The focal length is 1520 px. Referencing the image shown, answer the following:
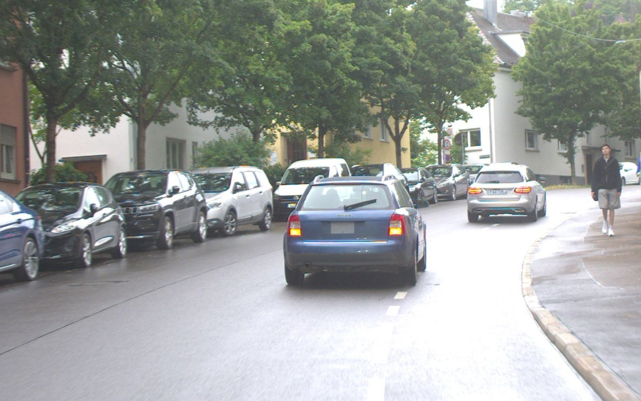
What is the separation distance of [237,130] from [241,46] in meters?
13.8

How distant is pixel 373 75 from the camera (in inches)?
2089

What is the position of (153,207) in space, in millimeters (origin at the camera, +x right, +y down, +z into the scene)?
(-3320, 133, 30146)

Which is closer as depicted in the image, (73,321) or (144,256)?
(73,321)

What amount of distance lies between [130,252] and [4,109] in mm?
11586

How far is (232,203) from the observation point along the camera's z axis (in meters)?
36.1

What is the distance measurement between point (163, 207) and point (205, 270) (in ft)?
23.6

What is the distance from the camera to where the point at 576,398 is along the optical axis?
10.5 meters

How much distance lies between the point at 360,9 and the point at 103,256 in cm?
2316

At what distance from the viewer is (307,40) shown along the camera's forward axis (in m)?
46.0

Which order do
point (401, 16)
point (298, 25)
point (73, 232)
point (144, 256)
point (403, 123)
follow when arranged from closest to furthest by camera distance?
point (73, 232) < point (144, 256) < point (298, 25) < point (401, 16) < point (403, 123)

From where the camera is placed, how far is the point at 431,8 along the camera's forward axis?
6222 centimetres

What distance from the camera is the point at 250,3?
1506 inches

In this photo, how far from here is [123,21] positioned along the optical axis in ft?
111

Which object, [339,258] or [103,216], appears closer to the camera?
[339,258]

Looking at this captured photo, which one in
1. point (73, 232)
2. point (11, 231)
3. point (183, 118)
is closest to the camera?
point (11, 231)

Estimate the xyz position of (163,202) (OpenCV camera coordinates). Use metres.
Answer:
(-3.12, 0.03, 30.19)

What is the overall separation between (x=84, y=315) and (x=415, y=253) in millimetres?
4542

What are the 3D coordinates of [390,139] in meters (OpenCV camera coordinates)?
(3.22, -2.75, 69.63)

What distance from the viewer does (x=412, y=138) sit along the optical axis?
6398 centimetres

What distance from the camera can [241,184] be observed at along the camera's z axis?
3697 centimetres

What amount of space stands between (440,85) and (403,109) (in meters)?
2.05

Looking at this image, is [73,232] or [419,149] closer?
[73,232]
